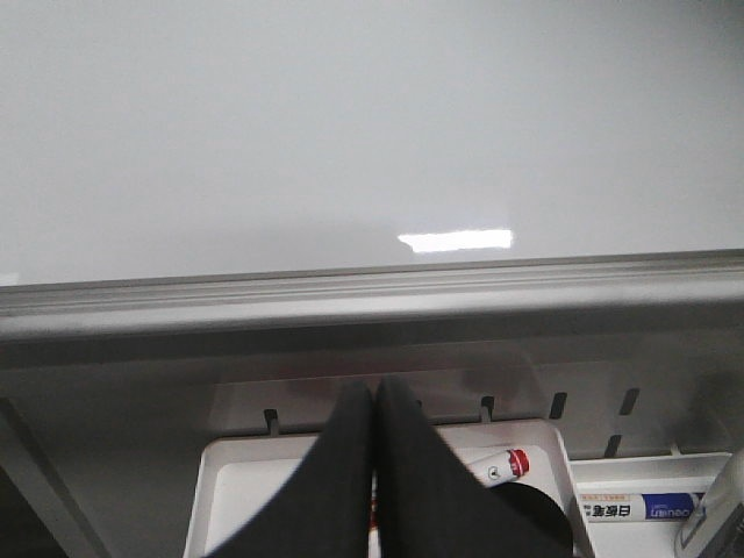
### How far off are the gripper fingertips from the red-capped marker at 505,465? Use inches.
About 8.8 in.

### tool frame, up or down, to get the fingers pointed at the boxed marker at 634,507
Go down.

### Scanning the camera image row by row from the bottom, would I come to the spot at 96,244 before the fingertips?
No.

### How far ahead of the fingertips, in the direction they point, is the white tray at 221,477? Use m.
Approx. 0.157 m.

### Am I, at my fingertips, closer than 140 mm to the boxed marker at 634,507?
No.

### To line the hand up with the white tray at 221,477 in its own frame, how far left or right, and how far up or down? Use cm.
Go 8.4 cm left and 14.8 cm down.

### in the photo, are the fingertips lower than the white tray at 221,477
No.

